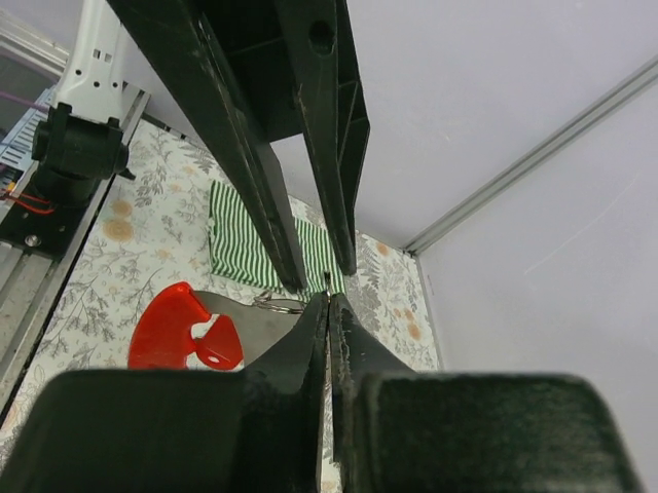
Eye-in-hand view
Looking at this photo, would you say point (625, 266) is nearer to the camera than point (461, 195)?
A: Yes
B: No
A
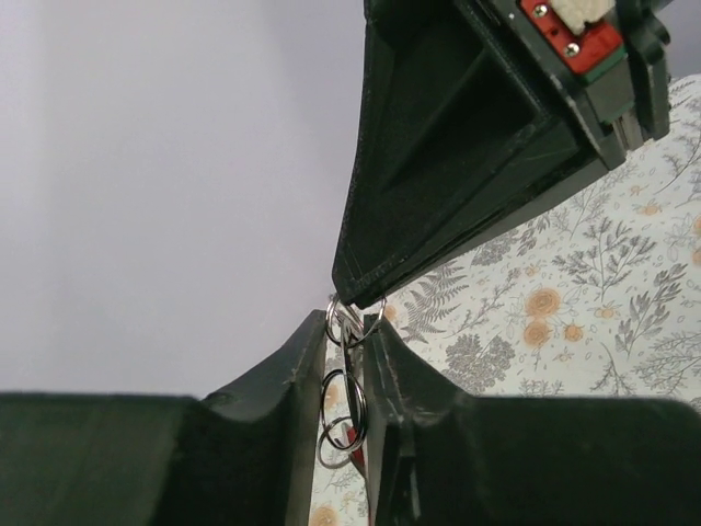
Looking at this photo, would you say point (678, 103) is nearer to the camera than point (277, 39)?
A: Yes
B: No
A
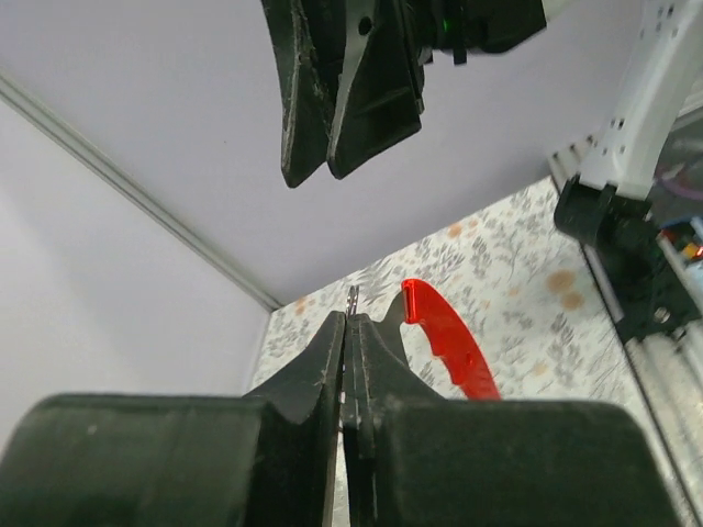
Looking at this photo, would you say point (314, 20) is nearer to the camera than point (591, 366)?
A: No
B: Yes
B
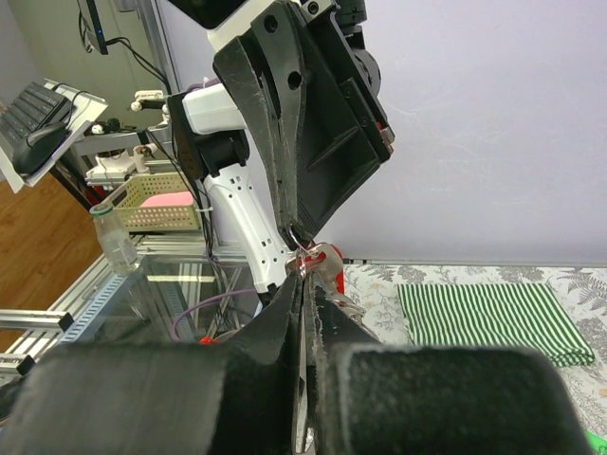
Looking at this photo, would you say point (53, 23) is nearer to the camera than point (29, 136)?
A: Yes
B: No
B
